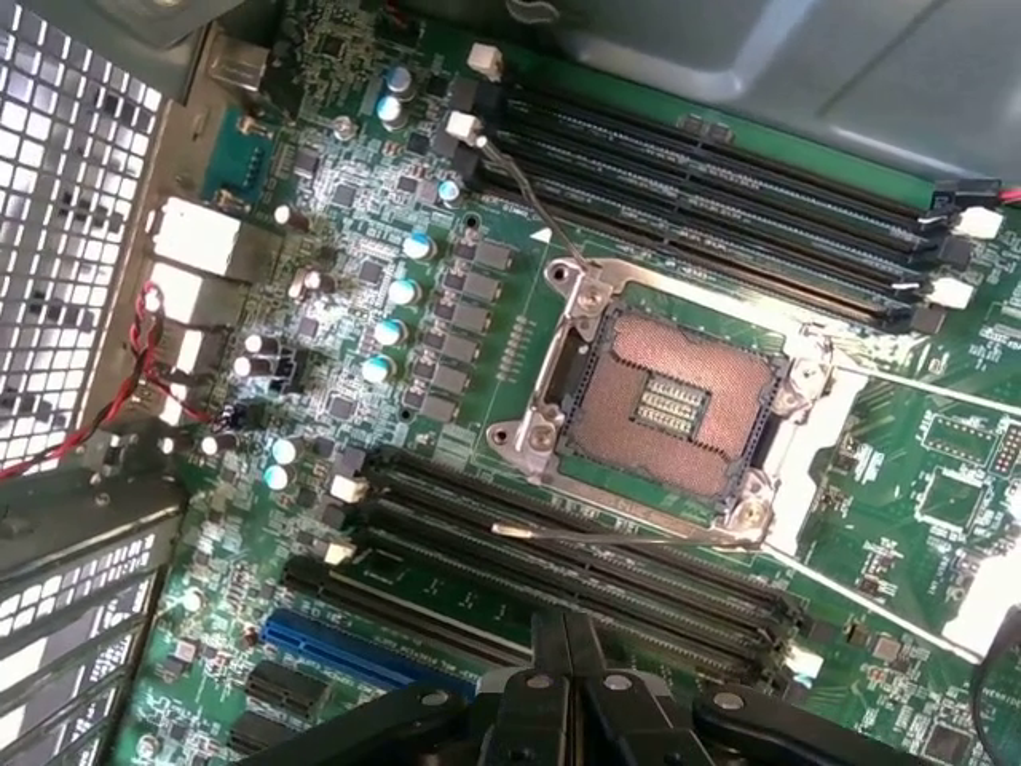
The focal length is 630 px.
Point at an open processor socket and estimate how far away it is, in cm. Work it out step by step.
Pixel: (672, 401)
Edge pixels: (635, 519), (714, 300)
Size in the image = sqrt((714 - 635)^2 + (519 - 300)^2) = 233 px
Actual size ≈ 7.5 cm
Distance = focal length * actual size / size in the image = 630 * 7.5 / 233 = 20.3 cm
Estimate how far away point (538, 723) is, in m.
0.090
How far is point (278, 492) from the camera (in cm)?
21.7
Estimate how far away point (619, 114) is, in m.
0.195
